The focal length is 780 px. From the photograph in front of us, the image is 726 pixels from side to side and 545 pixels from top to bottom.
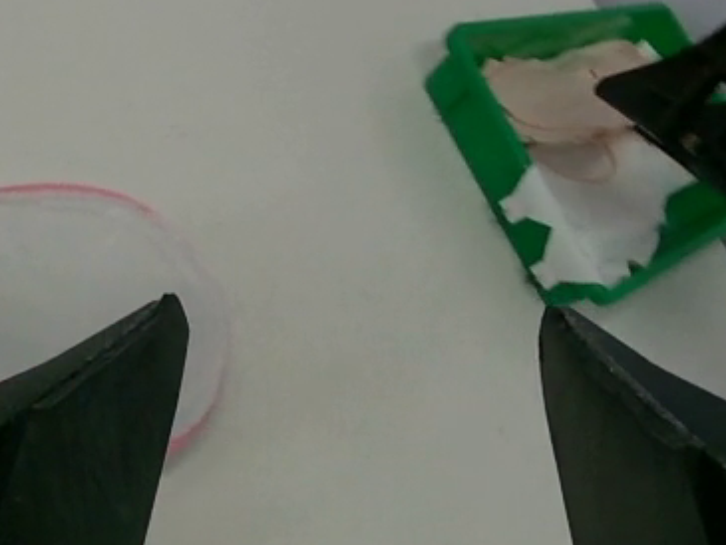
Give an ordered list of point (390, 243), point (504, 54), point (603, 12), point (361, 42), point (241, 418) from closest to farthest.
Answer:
point (241, 418) < point (390, 243) < point (361, 42) < point (504, 54) < point (603, 12)

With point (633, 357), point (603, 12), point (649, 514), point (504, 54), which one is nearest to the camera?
point (649, 514)

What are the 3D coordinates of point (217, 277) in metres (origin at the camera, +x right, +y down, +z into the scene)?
(-0.087, 0.002, 0.475)

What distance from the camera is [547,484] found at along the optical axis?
544mm

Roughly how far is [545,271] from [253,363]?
0.241m

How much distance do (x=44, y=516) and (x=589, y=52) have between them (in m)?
0.756

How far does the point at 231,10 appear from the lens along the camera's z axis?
0.565 metres

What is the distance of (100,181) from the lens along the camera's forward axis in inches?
18.02

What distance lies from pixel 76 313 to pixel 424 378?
0.226m

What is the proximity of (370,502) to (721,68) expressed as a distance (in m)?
0.331

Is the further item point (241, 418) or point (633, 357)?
point (241, 418)

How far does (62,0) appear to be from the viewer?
492 mm

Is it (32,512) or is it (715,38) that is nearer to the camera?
(32,512)

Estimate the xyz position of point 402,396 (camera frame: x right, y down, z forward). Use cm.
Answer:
(2.6, 8.0, 51.3)

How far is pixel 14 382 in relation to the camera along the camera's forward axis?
0.342ft

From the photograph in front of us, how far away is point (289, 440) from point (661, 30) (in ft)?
2.071

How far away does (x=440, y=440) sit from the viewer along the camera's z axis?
0.514 meters

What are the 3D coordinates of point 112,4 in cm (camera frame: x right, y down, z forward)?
(-16.6, -17.8, 51.1)

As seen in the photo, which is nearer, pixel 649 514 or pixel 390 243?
pixel 649 514

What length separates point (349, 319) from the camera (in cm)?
51.3

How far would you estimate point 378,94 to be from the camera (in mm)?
612

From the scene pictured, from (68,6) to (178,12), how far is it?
7.5 centimetres

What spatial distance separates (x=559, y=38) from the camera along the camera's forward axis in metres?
0.720
